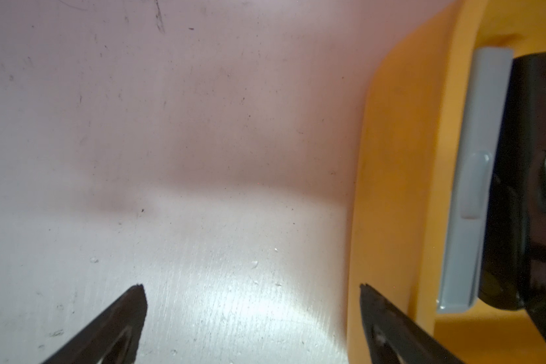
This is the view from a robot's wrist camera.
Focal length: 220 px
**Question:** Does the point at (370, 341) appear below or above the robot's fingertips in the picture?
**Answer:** below

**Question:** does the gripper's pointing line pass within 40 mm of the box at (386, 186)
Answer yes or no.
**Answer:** no

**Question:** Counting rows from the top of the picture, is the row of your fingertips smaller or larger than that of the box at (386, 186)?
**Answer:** larger

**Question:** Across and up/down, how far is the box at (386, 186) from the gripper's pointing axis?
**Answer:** right: 6.5 cm; up: 3.7 cm

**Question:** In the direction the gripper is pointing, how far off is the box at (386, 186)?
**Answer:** about 2.8 cm

